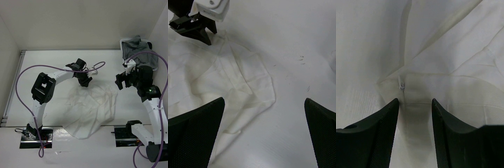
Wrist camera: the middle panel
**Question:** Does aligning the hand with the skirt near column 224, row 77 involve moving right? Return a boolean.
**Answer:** false

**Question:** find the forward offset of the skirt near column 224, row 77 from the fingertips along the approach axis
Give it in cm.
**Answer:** 17

